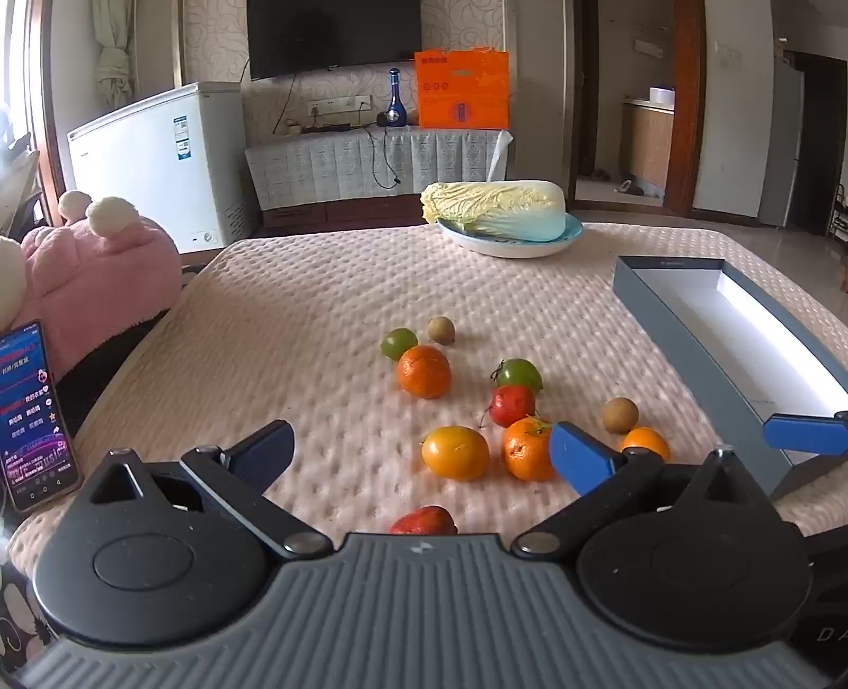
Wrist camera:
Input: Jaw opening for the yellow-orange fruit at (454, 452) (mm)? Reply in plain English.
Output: To fit around the yellow-orange fruit at (454, 452), the fingers should spread 39 mm.
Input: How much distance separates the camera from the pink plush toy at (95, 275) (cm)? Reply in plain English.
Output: Relative to the camera, the pink plush toy at (95, 275) sits at a depth of 28.3 cm.
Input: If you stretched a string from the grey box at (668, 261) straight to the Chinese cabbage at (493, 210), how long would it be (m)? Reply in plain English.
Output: The grey box at (668, 261) and the Chinese cabbage at (493, 210) are 0.233 m apart.
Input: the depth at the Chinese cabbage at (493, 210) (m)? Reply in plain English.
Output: The camera sees the Chinese cabbage at (493, 210) at a depth of 0.491 m.
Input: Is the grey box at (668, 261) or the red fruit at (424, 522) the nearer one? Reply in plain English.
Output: Between the grey box at (668, 261) and the red fruit at (424, 522), the one more in the foreground is the red fruit.
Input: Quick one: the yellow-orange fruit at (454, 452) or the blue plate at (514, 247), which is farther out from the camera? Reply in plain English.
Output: Out of the blue plate at (514, 247) and the yellow-orange fruit at (454, 452), the one further from the camera is the blue plate.
